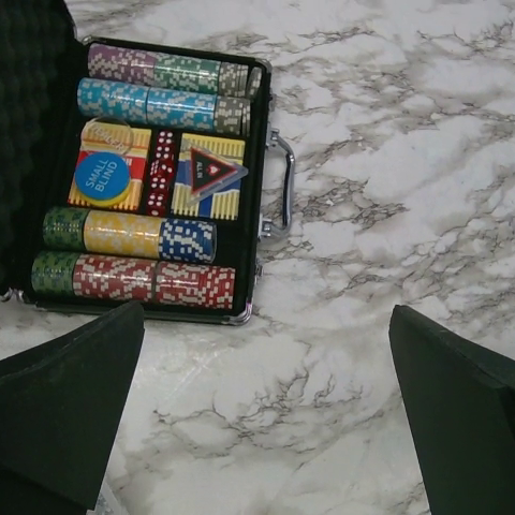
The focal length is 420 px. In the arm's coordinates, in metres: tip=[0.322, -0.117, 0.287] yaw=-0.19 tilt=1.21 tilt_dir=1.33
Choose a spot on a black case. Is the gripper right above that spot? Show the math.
Black case: pixel (13, 58)
Where the gripper would land: (236, 373)
Offset right in the picture ≈ -0.201 m
Offset up in the picture ≈ 0.245 m
Picture right, in the arm's axes = (cos(yaw), sin(yaw)) = (cos(-0.19), sin(-0.19)) = (0.982, -0.189)
Picture up, in the arm's axes = (-sin(yaw), cos(yaw)) = (0.189, 0.982)
Move = offset right × picture right + offset up × picture up = -0.201 × (0.982, -0.189) + 0.245 × (0.189, 0.982) = (-0.151, 0.279) m
New position = tip + move = (0.322, -0.117) + (-0.151, 0.279) = (0.171, 0.162) m
Distance to move = √((-0.151)² + 0.279²) = 0.317 m
Lined up (within 0.02 m)? 0.317 ≥ 0.02, so no
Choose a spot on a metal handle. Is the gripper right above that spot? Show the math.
Metal handle: pixel (270, 231)
Where the gripper would land: (236, 373)
Offset right in the picture ≈ 0.028 m
Offset up in the picture ≈ 0.137 m
Picture right, in the arm's axes = (cos(yaw), sin(yaw)) = (cos(-0.19), sin(-0.19)) = (0.982, -0.189)
Picture up, in the arm's axes = (-sin(yaw), cos(yaw)) = (0.189, 0.982)
Move = offset right × picture right + offset up × picture up = 0.028 × (0.982, -0.189) + 0.137 × (0.189, 0.982) = (0.053, 0.129) m
New position = tip + move = (0.322, -0.117) + (0.053, 0.129) = (0.375, 0.012) m
Distance to move = √(0.053² + 0.129²) = 0.139 m
Lined up (within 0.02 m)? 0.139 ≥ 0.02, so no
